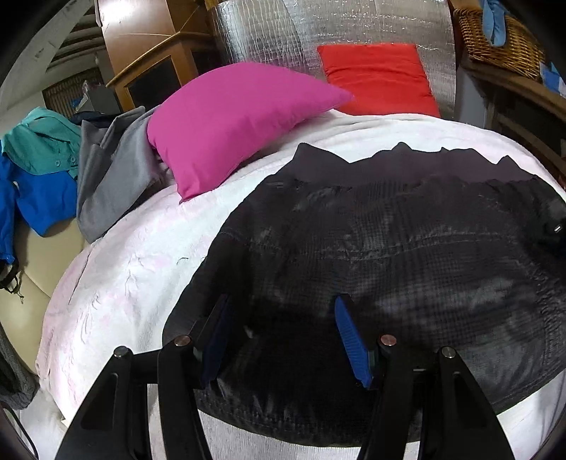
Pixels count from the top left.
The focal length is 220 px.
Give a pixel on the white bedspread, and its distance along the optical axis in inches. column 134, row 269, 10.4 inches
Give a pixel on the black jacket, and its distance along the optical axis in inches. column 406, row 247, 4.7 inches
